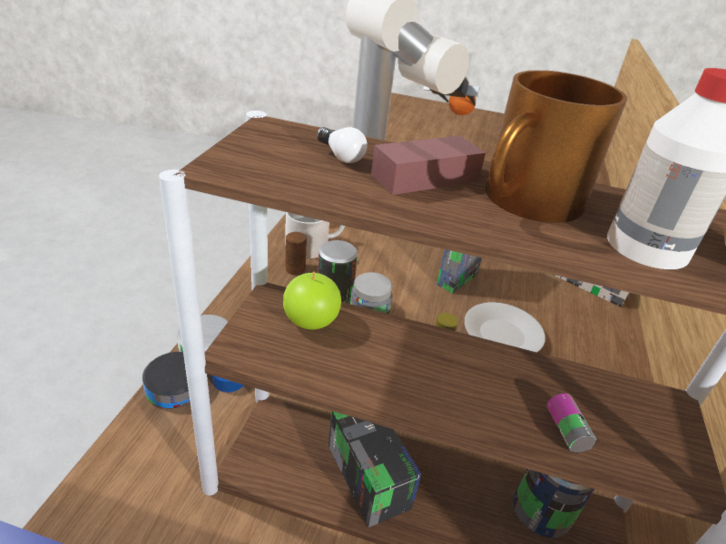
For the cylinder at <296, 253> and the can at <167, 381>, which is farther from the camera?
The cylinder sits farther back.
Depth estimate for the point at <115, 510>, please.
Close to 0.640m.
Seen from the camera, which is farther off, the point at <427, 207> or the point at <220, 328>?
The point at <220, 328> is further.
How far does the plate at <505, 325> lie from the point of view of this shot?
0.976m from the camera.
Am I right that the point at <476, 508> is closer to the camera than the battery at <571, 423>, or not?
no
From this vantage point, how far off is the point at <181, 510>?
That's 0.648m.
